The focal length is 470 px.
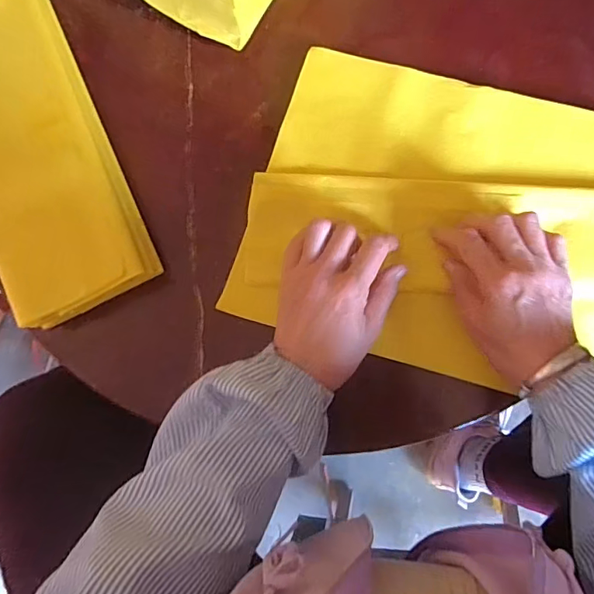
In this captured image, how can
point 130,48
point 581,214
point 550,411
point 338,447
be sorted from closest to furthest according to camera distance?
1. point 550,411
2. point 581,214
3. point 338,447
4. point 130,48

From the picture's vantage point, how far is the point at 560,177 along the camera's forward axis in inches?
15.33

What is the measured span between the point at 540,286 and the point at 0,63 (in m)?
0.503

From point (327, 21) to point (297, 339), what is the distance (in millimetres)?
335

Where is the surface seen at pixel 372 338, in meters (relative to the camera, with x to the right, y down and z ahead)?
(0.063, 0.033, 0.383)

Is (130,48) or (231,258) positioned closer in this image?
(231,258)

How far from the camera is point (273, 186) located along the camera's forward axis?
1.409 feet

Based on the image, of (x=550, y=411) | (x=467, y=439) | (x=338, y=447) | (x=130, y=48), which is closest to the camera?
(x=550, y=411)

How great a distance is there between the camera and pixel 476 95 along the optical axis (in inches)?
16.25

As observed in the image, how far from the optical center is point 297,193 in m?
0.425

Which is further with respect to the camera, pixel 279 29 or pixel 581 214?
pixel 279 29

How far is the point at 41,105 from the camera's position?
0.454 metres

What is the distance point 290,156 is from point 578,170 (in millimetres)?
263

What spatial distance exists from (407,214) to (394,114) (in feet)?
0.326

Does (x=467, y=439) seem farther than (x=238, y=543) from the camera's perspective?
Yes

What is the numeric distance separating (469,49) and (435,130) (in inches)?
4.27

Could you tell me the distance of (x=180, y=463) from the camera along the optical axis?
0.346 metres

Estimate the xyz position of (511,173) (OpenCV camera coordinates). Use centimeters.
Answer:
(19.3, -11.1, 39.6)

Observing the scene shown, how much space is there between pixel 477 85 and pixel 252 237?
25.6 centimetres

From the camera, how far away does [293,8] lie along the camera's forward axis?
1.554 ft

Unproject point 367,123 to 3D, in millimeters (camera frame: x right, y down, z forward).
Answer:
(67, -164, 430)

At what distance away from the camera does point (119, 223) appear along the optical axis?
0.445 meters

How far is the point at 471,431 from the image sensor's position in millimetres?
760
